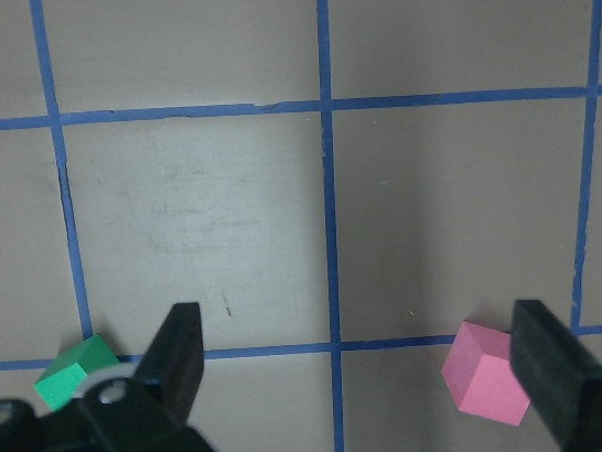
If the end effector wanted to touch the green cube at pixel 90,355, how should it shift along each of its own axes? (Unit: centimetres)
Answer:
left by 22.8 centimetres, down by 18.1 centimetres and forward by 28.1 centimetres
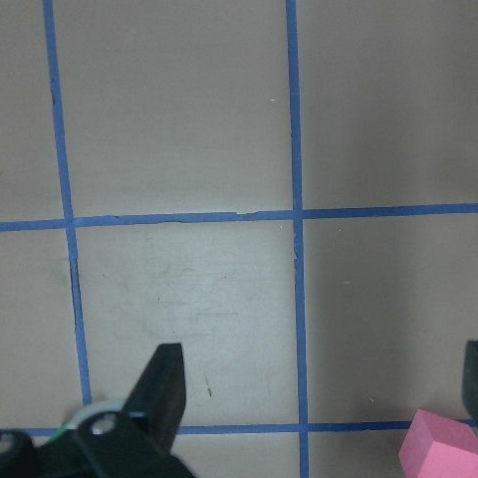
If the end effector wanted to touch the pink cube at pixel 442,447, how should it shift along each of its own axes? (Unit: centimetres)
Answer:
right by 13.2 centimetres, down by 22.3 centimetres and forward by 25.8 centimetres
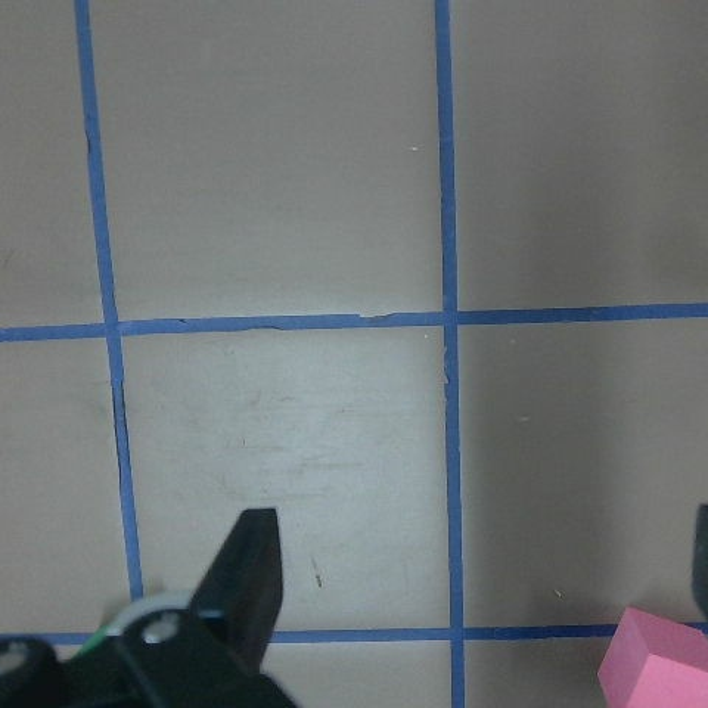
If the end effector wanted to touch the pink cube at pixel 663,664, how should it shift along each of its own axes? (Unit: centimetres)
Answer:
right by 13.2 centimetres, down by 22.5 centimetres and forward by 25.8 centimetres
